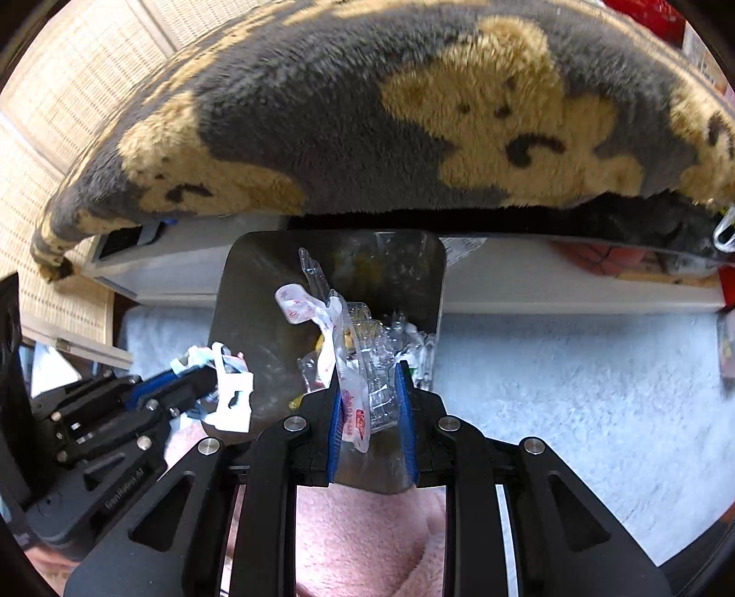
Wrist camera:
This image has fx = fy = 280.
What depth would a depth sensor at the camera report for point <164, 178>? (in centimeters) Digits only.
12.7
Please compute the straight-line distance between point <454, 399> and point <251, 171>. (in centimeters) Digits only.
38.0
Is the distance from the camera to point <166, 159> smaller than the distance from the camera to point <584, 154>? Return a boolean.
false
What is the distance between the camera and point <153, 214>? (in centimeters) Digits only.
16.5
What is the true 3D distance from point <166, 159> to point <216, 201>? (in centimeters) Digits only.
4.9
